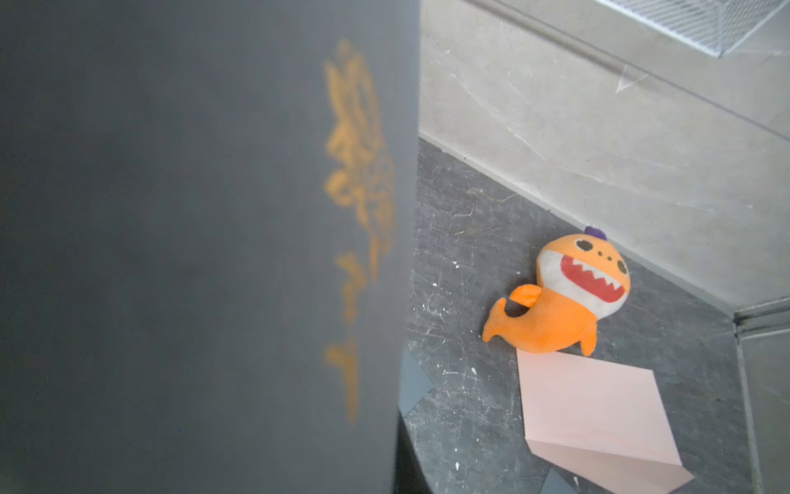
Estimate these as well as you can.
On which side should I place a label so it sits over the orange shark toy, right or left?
right

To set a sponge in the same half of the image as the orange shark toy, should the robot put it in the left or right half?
right

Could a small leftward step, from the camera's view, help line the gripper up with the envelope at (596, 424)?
no

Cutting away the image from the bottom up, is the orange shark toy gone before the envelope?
no

